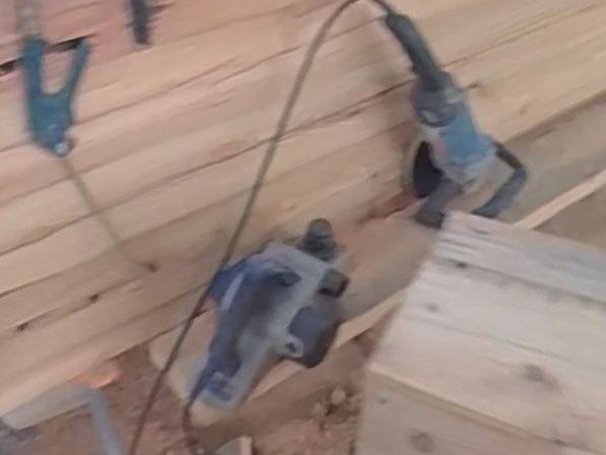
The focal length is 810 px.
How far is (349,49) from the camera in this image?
1.154 m

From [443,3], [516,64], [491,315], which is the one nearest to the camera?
[491,315]

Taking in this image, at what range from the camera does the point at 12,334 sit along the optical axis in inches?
41.67

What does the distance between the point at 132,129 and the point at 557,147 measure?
83.5 cm

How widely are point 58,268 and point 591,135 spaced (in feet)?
3.331

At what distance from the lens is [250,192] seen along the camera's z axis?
1175 millimetres

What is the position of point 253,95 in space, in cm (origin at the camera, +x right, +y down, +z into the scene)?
(-6.7, -17.8, 110.3)

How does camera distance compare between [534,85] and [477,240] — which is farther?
[534,85]

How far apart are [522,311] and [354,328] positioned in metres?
0.469

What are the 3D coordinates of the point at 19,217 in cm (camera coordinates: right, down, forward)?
(-34.2, -1.2, 98.6)

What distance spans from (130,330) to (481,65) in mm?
732

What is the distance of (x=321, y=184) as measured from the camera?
1.286m

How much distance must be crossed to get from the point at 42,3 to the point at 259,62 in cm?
30.8

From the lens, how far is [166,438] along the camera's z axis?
1600mm

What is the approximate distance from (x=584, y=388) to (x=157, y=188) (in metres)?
0.617

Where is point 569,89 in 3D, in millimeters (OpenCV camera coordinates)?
(518, -267, 1573)

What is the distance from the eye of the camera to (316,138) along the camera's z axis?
1.218 m

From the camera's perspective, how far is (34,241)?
3.323ft

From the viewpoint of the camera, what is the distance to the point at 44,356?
111.8 cm

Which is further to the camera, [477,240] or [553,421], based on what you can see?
[477,240]

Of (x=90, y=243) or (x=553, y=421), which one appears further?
(x=90, y=243)

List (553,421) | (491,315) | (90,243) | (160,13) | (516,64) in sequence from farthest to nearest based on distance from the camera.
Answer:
(516,64) > (90,243) > (160,13) > (491,315) > (553,421)

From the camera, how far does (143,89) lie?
100.3cm
